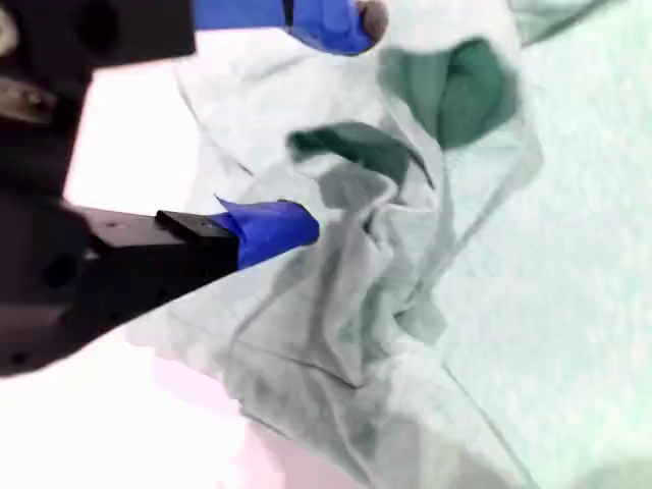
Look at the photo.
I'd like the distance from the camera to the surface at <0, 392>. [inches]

In this image, the depth of the surface at <0, 392> is roughly 11.1in.

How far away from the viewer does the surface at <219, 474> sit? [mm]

From where the picture was taken, the surface at <219, 474> is about 156mm away.

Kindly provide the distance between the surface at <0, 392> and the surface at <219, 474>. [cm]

A straight line from the surface at <0, 392> to the surface at <219, 474> would be 21.5cm long.

